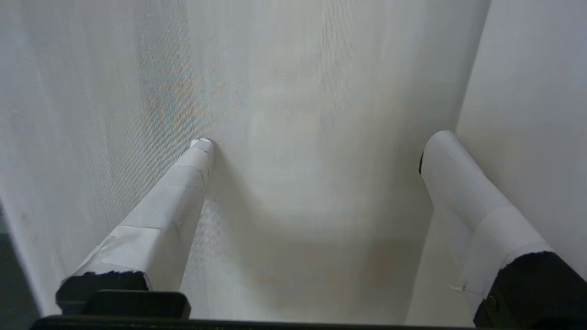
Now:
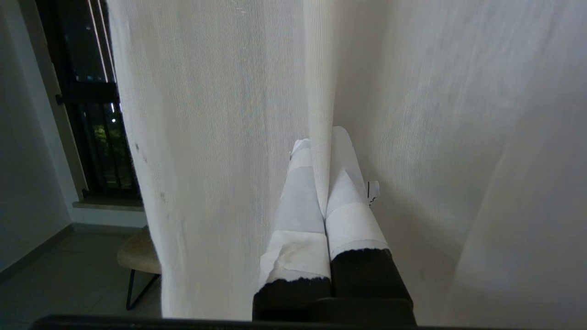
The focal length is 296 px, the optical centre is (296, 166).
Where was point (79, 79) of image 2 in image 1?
out of view
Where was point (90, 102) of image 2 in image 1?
out of view
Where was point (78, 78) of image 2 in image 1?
out of view
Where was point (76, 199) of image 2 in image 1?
out of view
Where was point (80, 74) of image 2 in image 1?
out of view
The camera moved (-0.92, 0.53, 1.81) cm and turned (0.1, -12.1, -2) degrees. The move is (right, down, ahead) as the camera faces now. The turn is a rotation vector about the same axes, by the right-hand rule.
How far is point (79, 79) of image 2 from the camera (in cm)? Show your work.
Match in image 1: out of view, so can't triangulate
Depth ≈ 196.3 cm
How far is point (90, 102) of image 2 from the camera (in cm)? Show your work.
Match in image 1: out of view, so can't triangulate
Depth ≈ 201.4 cm
